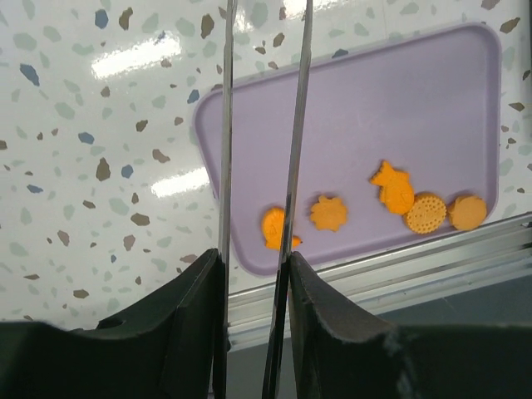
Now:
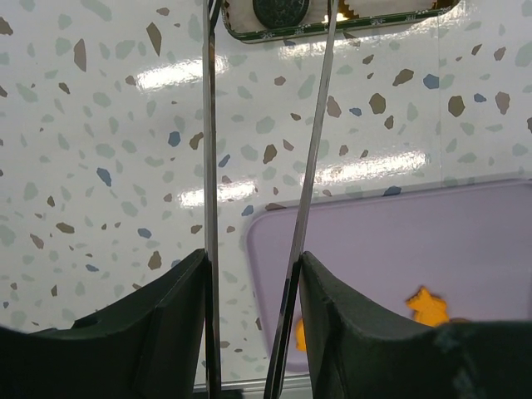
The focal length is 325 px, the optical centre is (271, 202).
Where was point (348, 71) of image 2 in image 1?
out of view
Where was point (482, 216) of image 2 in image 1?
[432, 73]
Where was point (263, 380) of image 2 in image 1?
[238, 293]
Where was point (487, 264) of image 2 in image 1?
[443, 127]
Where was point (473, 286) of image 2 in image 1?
[432, 153]
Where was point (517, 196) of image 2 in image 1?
[463, 46]
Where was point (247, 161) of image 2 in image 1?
[184, 37]
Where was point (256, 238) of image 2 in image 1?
[206, 126]
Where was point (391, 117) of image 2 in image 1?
out of view
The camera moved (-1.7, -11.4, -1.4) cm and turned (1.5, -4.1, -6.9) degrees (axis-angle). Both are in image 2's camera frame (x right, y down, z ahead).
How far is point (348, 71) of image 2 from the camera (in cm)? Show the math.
Same point in image 1: out of view, so can't triangulate
Estimated depth ≈ 29.0 cm
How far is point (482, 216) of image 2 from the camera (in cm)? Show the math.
Same point in image 1: (432, 73)
Lens distortion: small
Corrected for the turn = (432, 73) rotated by (-1.5, 4.1, 6.9) degrees = (475, 100)
Shift in y = 100 - 216 = -116 px
Pixels from centre = 100 - 202 = -102 px
Depth = (focal length × move down - pixels from centre × move ahead) / shift = (325 × (-11.4) - (-102) × (-1.4)) / (-116) = (-3705 - 142.8) / (-116) = -3847.8 / (-116) = 33.2 cm
